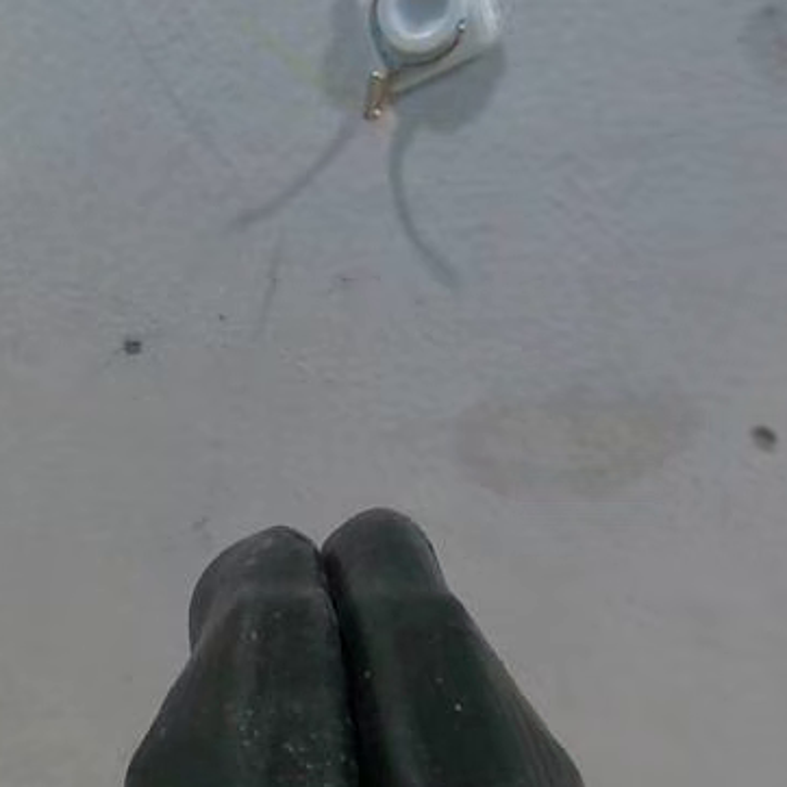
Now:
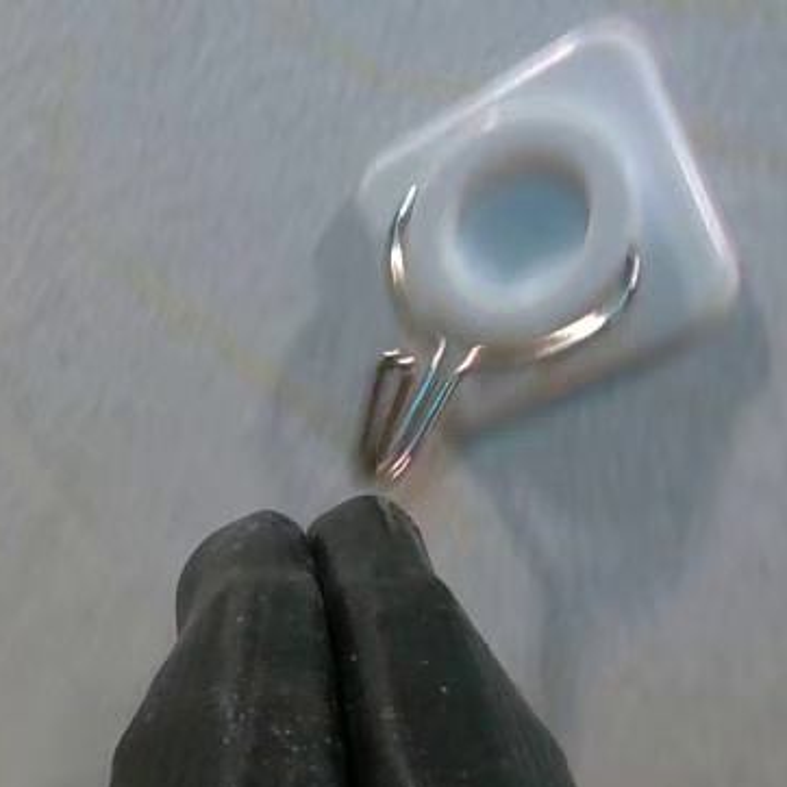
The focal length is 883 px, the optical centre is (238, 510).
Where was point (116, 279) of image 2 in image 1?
[231, 20]
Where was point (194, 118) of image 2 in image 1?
out of view
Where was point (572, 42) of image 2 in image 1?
out of view
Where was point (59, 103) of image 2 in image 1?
out of view
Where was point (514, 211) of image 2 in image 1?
[420, 1]
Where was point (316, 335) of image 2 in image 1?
[335, 51]
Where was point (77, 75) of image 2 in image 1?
out of view
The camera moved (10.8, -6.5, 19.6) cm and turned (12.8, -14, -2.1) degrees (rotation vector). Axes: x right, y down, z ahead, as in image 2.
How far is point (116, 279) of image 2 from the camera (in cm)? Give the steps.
Same point in image 1: (231, 20)
Lens distortion: small
With the camera's turn undone = (231, 20) rotated by (-12.8, 14, 2.1) degrees = (456, 247)
Shift in x = 456 - 116 = 340 px
Pixels from centre = 456 - 238 = 218 px
Depth = (focal length * move right - pixels from centre * move ahead) / shift = (883 * 10.8 - 218 * 19.6) / 340 = (9536.4 - 4272.8) / 340 = 5263.6 / 340 = 15.5 cm
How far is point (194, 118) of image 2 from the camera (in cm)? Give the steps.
Same point in image 1: out of view, so can't triangulate
Estimated depth: about 14.8 cm
